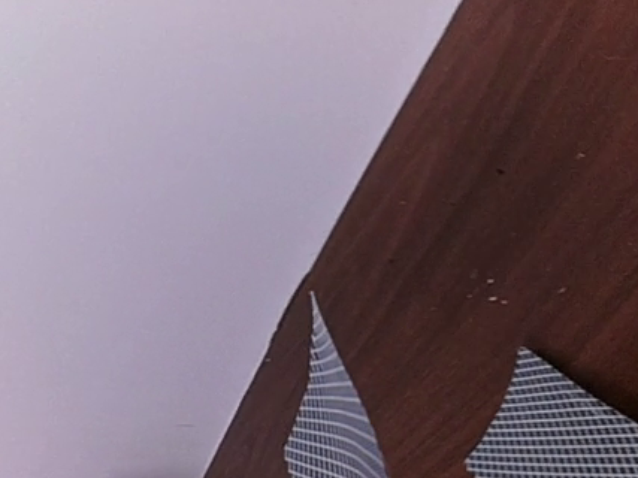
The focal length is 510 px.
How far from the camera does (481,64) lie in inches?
9.88

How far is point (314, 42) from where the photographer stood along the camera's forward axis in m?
0.289

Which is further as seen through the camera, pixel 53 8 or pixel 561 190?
pixel 53 8

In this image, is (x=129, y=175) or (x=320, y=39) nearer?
(x=320, y=39)

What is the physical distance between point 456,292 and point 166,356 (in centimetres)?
29.2

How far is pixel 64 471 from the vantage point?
0.524 m

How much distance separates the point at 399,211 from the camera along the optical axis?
0.960 feet

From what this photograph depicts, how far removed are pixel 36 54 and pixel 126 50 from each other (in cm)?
5.6

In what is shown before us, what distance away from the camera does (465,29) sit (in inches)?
10.60

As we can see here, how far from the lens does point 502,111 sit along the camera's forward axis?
0.755ft

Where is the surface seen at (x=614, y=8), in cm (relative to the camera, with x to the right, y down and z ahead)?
(12.4, -10.2, 17.6)

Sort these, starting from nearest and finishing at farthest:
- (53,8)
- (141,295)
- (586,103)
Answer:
(586,103) < (53,8) < (141,295)

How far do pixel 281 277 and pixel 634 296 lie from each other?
11.11 inches

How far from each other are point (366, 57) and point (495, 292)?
0.169 m

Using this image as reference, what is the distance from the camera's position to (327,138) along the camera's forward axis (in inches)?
13.07

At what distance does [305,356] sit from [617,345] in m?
0.244

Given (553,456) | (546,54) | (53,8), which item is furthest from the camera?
(53,8)

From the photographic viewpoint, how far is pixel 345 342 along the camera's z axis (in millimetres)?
317

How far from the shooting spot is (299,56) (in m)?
0.293

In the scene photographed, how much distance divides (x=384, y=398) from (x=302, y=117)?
179mm

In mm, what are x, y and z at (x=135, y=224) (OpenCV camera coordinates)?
(-130, -11, 343)

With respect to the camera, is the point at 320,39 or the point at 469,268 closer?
the point at 469,268

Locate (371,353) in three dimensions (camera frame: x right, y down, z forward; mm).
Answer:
(30, 66, 289)
